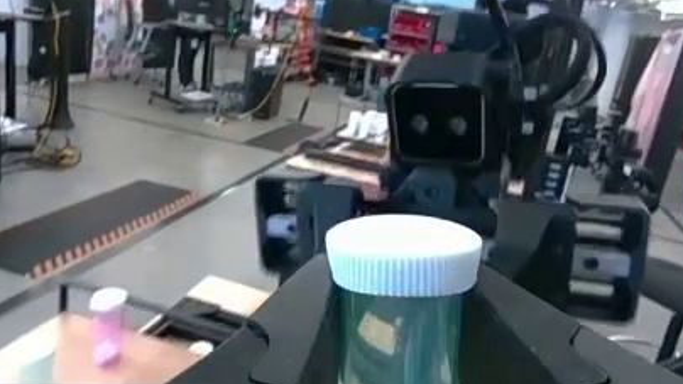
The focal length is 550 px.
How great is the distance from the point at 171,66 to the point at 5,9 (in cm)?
209.1

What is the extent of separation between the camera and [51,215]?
10.188ft

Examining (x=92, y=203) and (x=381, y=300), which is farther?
(x=92, y=203)

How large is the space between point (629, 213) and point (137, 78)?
6394 mm

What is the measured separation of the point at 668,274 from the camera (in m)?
2.032

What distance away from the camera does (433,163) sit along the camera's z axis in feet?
0.835

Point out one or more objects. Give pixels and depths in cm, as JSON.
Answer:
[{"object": "pale green medicine bottle", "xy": [401, 361], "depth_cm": 9.0}]

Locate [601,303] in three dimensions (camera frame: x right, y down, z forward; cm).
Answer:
(11.9, 5.1, 24.9)

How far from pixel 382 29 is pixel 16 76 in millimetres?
3446

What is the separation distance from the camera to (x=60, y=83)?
4.337m

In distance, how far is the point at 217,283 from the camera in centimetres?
94.9

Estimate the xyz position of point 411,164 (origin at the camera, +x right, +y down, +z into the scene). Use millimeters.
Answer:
(33, -13, 260)

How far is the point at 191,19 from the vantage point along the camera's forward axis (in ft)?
18.775

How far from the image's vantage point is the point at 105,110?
528.1 cm

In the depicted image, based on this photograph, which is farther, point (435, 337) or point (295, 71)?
point (295, 71)

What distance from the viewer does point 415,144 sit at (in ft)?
0.830

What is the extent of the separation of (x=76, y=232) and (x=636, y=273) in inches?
123.15

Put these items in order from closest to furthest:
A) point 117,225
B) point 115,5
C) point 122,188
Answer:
point 117,225
point 122,188
point 115,5
